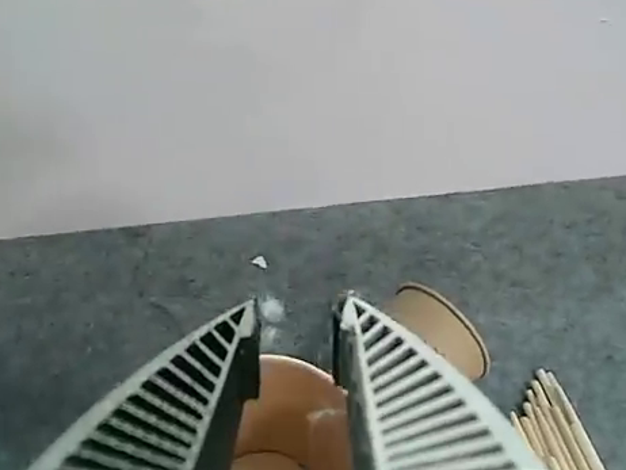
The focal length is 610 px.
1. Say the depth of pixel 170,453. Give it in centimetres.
8.9 cm.
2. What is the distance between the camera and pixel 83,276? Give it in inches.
17.6 in.
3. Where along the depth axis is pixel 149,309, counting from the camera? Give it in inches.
17.0 in.
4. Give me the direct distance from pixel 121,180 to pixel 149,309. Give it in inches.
3.8 in.
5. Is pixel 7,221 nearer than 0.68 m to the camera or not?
Yes.
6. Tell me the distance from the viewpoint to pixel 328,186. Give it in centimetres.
48.7 cm.
